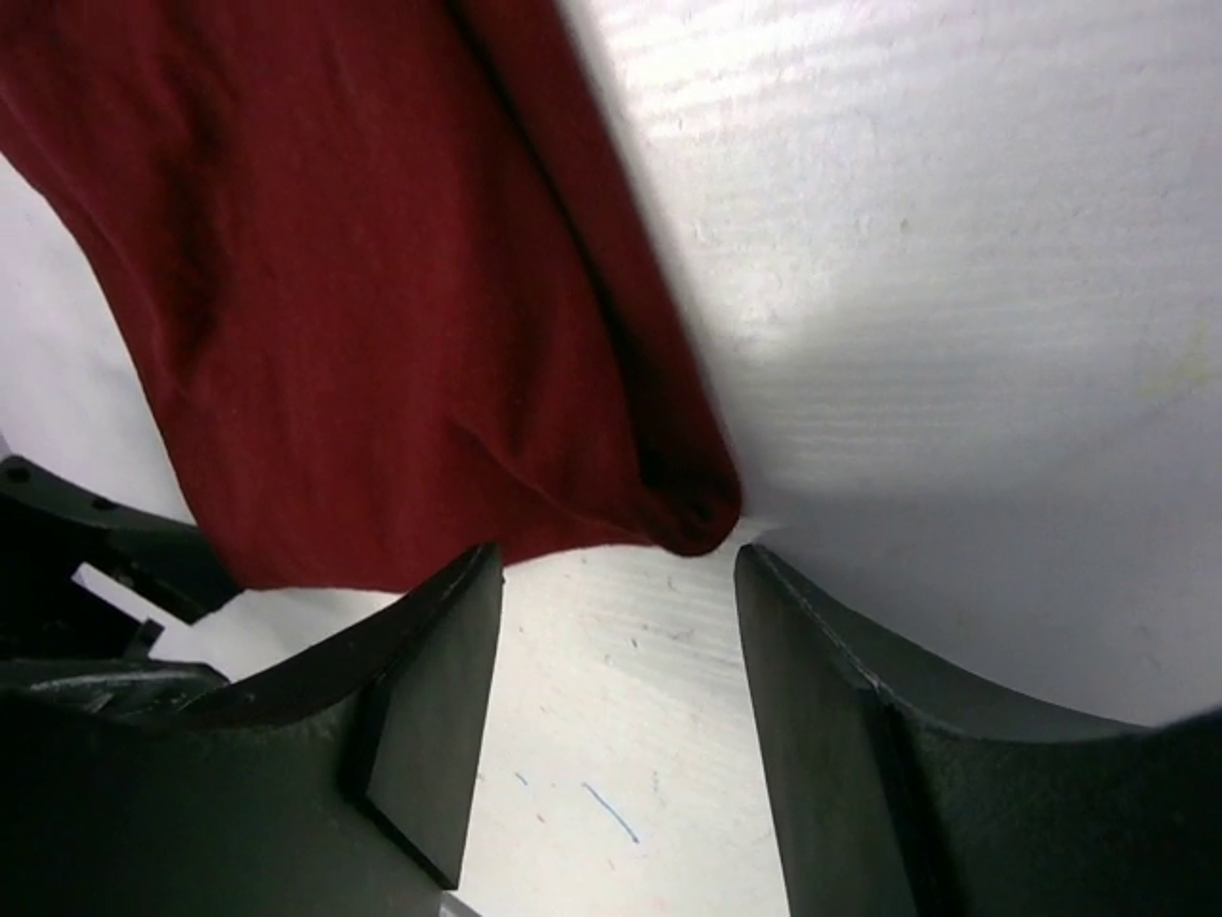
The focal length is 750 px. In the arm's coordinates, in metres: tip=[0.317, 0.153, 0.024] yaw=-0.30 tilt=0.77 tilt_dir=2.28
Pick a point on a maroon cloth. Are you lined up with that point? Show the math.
Maroon cloth: at (350, 214)
Going straight down, the gripper lands at: (642, 544)
Gap right in the picture ≈ -0.084 m
Gap up in the picture ≈ 0.057 m
Picture right, in the arm's axes = (cos(yaw), sin(yaw)) = (cos(-0.30), sin(-0.30)) = (0.955, -0.296)
Picture up, in the arm's axes = (-sin(yaw), cos(yaw)) = (0.296, 0.955)
Move = gap right * picture right + gap up * picture up = -0.084 * (0.955, -0.296) + 0.057 * (0.296, 0.955) = (-0.063, 0.079) m
Target = tip + move = (0.317, 0.153) + (-0.063, 0.079) = (0.254, 0.232) m
Distance to move = sqrt((-0.063)^2 + 0.079^2) = 0.101 m
Lined up (within 0.02 m)? 0.101 >= 0.02, so no
